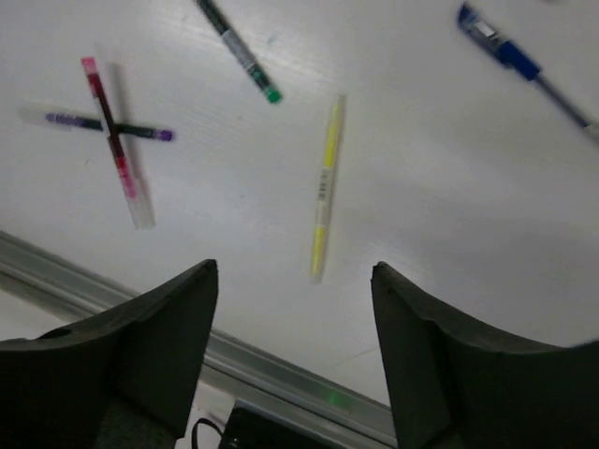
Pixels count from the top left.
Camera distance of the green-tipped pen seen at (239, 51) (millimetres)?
around 261 millimetres
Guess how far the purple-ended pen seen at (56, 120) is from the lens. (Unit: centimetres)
around 31.1 centimetres
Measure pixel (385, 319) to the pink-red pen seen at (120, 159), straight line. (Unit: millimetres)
around 267 millimetres
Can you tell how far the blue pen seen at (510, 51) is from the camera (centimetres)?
around 22.9 centimetres
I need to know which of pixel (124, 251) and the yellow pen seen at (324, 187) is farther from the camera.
pixel (124, 251)
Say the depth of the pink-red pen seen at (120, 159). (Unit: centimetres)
around 30.0 centimetres
